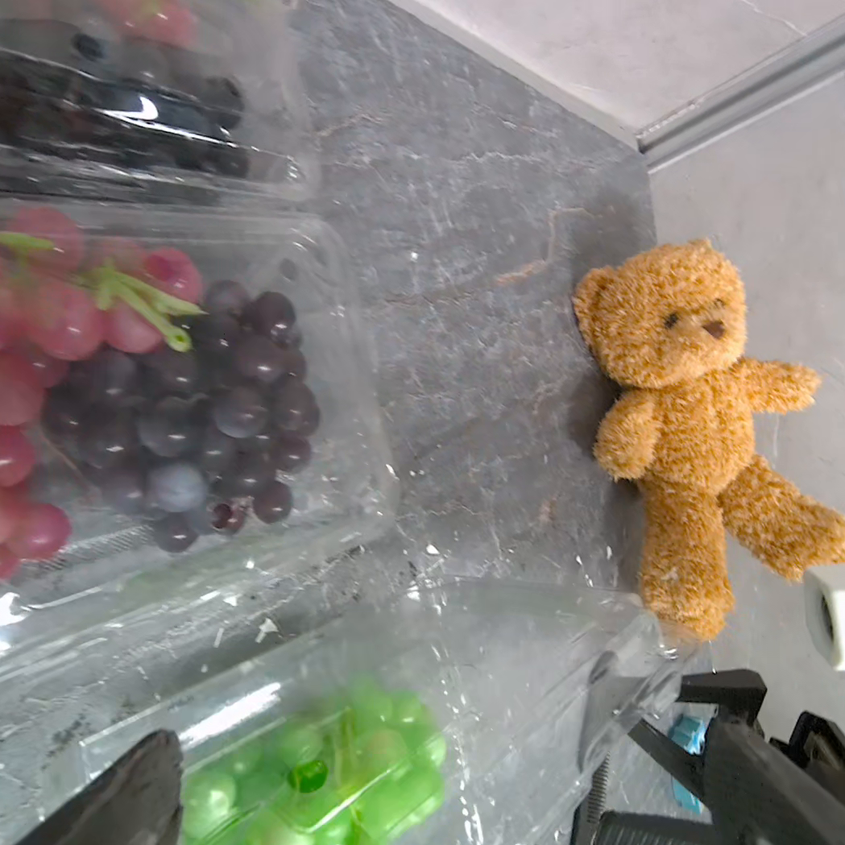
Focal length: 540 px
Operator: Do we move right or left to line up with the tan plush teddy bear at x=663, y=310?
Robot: right
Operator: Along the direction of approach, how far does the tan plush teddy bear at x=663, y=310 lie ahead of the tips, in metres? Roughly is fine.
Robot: 0.37
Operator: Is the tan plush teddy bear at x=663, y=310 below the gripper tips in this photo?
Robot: no
